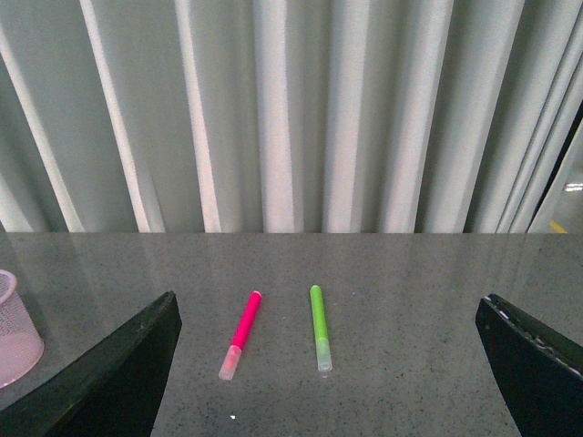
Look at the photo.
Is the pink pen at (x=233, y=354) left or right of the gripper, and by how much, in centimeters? 7.5 cm left.
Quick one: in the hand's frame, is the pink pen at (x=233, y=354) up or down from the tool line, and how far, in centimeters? 26.5 cm down.
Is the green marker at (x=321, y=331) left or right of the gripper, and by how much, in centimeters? 2.6 cm right.
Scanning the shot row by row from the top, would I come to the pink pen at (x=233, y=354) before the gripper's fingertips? No.
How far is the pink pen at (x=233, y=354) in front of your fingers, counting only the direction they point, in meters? 0.204 m.
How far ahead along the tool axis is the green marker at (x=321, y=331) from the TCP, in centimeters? 23.8 cm.
